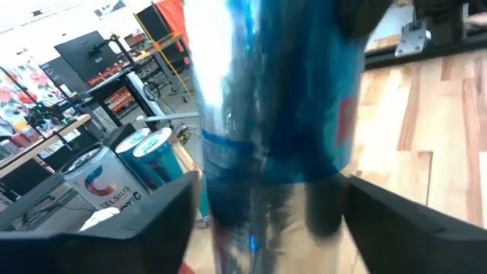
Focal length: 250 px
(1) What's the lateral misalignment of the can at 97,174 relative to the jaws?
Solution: left 17.8 centimeters
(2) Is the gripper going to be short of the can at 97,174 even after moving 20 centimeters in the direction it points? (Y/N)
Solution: N
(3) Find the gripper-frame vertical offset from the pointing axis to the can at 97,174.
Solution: down 7.6 centimeters
